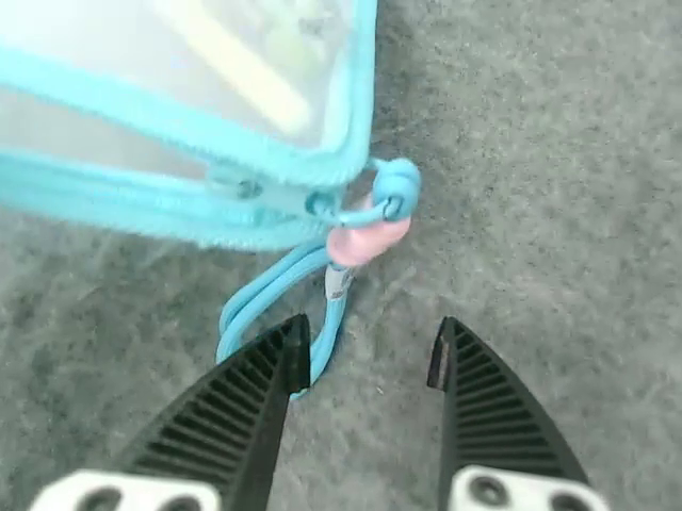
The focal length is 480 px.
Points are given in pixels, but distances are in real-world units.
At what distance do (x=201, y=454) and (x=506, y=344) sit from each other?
0.486 ft

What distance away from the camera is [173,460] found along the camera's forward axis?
8.0 centimetres

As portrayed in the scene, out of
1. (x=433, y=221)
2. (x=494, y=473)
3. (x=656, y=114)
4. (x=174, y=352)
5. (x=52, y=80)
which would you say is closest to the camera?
(x=494, y=473)

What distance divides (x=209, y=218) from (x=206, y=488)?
6.8 centimetres

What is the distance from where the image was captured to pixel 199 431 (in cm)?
8.7

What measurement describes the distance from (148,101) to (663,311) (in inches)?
8.42

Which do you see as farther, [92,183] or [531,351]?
[531,351]

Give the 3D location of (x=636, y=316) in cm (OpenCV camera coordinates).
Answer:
(12.2, 2.6, 20.7)

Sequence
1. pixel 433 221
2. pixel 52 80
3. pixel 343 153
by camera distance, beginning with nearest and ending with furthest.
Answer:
pixel 52 80
pixel 343 153
pixel 433 221

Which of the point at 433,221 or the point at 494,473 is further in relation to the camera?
the point at 433,221

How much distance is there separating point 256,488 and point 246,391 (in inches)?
0.74

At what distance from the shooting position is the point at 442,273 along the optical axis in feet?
0.68

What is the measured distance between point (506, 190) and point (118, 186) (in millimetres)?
165

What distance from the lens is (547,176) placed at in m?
0.23

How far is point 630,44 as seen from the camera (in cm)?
25.0

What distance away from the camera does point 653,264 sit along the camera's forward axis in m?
0.21

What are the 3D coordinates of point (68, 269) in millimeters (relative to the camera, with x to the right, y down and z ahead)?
(-118, 6, 201)

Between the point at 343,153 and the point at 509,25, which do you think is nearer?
the point at 343,153

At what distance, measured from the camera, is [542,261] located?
0.695 ft

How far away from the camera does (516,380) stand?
0.10 metres

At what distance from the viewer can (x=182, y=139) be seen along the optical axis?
0.11 meters

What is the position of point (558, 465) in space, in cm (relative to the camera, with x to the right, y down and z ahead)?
(3.5, 3.6, 8.2)
